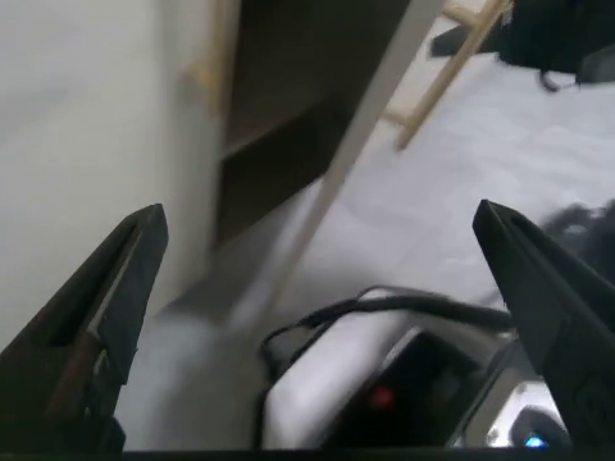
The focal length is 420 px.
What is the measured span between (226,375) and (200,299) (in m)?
0.154

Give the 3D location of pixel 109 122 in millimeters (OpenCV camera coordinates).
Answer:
(-140, -76, 289)

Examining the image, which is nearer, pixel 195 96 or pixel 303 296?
pixel 195 96

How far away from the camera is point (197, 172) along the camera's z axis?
44.1 centimetres

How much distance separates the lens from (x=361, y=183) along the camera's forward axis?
1.019 meters

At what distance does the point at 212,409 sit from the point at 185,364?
0.306 feet

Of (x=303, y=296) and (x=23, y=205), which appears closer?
(x=23, y=205)

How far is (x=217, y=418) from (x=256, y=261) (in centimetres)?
31.0

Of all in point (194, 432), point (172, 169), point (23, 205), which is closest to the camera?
point (23, 205)

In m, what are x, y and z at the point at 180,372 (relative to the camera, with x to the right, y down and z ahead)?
(-0.231, 0.257, 0.742)

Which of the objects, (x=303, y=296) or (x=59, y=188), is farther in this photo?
(x=303, y=296)

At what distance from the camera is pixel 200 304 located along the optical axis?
0.802m

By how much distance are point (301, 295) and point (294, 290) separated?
0.79 inches

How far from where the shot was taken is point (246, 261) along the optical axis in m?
0.868

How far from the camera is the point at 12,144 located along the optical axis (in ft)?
0.793

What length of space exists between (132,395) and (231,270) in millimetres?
290

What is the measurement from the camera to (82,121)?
270mm

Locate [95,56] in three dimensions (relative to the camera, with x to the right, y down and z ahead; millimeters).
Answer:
(-124, -102, 239)

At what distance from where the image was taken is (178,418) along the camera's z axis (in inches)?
27.87

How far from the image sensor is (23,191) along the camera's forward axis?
0.908ft

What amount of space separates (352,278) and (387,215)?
18.7 centimetres

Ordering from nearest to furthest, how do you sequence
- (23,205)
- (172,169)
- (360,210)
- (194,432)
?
(23,205), (172,169), (194,432), (360,210)

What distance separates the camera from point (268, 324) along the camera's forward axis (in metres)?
0.831
